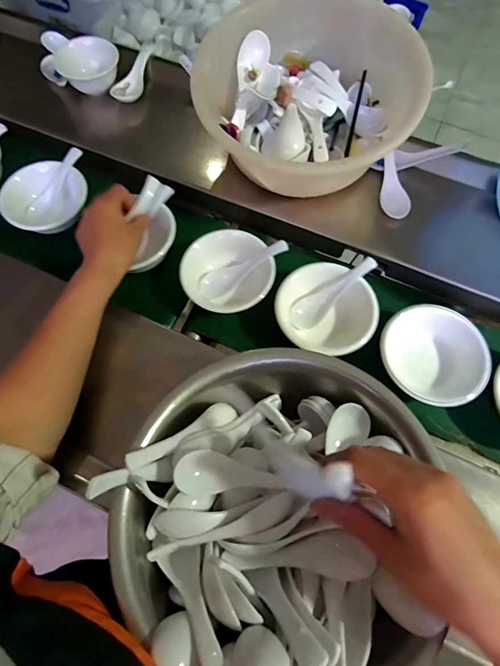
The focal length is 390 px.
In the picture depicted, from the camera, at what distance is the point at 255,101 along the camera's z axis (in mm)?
532

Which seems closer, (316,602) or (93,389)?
(316,602)

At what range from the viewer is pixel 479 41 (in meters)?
1.871

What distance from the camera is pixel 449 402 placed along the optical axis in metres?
0.413

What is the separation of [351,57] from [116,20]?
139.4 centimetres

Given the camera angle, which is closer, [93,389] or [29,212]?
[93,389]

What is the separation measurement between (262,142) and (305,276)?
18.5 cm

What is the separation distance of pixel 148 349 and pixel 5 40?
960 millimetres

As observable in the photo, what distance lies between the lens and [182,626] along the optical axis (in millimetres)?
260

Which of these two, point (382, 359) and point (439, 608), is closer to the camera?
point (439, 608)

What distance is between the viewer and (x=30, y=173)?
0.535 metres

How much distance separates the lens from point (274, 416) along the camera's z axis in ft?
1.185

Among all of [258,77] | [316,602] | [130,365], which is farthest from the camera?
[258,77]

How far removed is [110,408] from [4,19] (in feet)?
3.814

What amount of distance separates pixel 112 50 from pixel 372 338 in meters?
0.549

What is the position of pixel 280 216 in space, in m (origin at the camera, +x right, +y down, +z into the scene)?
(0.042, -0.162, 0.543)

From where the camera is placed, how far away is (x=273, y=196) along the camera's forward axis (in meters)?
0.528

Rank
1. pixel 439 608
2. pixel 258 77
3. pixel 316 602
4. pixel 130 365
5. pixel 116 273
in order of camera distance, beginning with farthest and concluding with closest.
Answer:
1. pixel 258 77
2. pixel 130 365
3. pixel 116 273
4. pixel 316 602
5. pixel 439 608

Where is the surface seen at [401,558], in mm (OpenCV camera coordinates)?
(85, 127, 220)

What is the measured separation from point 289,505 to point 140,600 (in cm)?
12.1

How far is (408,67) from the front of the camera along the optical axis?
0.452 meters

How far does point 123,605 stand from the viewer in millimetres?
260

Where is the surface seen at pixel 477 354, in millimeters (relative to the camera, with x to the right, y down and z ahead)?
(249, 23, 428)
